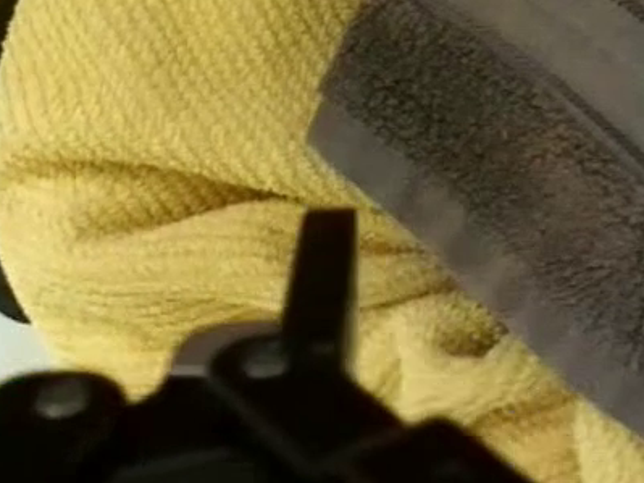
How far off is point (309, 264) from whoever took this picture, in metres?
About 0.142 m.
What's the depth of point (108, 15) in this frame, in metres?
I'd say 0.351 m.
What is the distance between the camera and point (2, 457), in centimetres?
Maybe 10.7 cm.
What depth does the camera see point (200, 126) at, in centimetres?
Roughly 35.4 cm from the viewpoint.
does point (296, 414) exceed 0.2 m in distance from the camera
No
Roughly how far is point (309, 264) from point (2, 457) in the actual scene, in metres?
0.046 m
